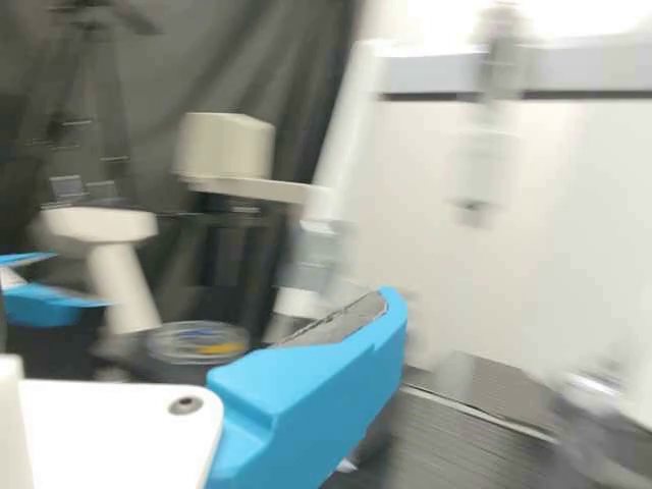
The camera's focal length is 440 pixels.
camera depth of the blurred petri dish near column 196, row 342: 54cm.
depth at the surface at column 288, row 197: 45cm.
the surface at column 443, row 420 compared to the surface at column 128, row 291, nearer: The surface at column 443, row 420.
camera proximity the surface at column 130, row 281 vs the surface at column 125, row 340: The surface at column 125, row 340.
